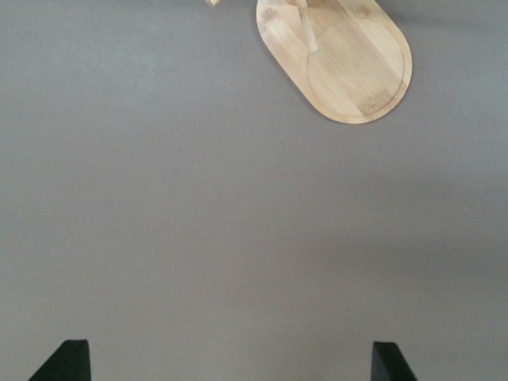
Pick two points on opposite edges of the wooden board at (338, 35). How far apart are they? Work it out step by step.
True size: about 13.5 cm
Edges: (290, 76), (377, 4)
Size in the image = sqrt((377 - 290)^2 + (76 - 4)^2) = 113 px
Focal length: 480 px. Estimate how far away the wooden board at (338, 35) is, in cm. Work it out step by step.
Depth = focal length * true size / size in the image = 480 * 13.5 / 113 = 57.3 cm
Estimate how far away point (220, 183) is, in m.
0.631
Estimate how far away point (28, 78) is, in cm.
62.2
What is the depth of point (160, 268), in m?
0.654
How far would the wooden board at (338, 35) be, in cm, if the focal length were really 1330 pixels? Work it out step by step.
Depth = focal length * true size / size in the image = 1330 * 13.5 / 113 = 158.9 cm
